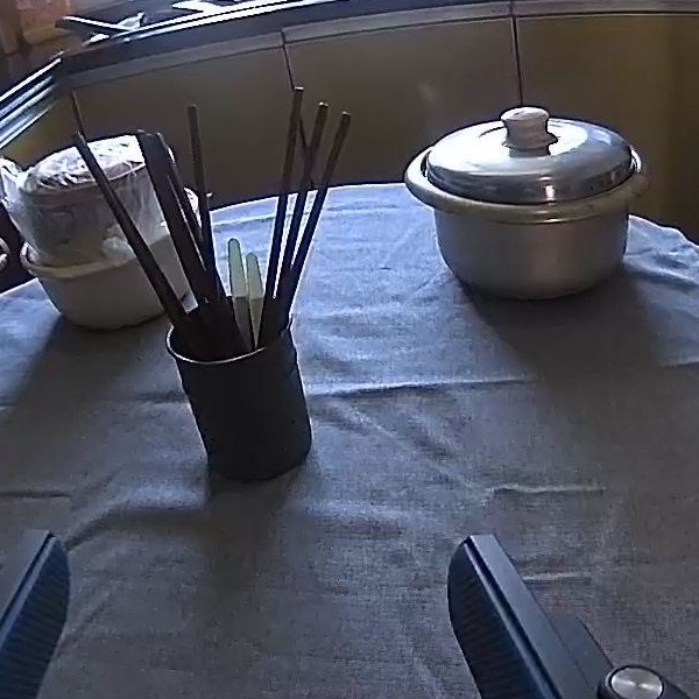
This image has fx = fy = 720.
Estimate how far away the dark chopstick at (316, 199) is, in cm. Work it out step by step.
Physical span: about 14.5 cm
Opposite edges: (276, 329), (343, 112)
Span in pixels = sqrt((343 - 276)^2 + (329 - 112)^2) = 227 px
Distance = focal length * physical span / span in pixels = 720 * 14.5 / 227 = 46.0 cm
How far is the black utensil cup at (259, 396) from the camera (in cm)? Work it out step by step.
Physical span: about 7.2 cm
Opposite edges: (192, 411), (301, 388)
Span in pixels = sqrt((301 - 192)^2 + (411 - 388)^2) = 111 px
Distance = focal length * physical span / span in pixels = 720 * 7.2 / 111 = 46.7 cm
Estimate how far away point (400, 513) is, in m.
0.43
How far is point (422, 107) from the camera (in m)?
1.26
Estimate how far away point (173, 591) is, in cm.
41.7
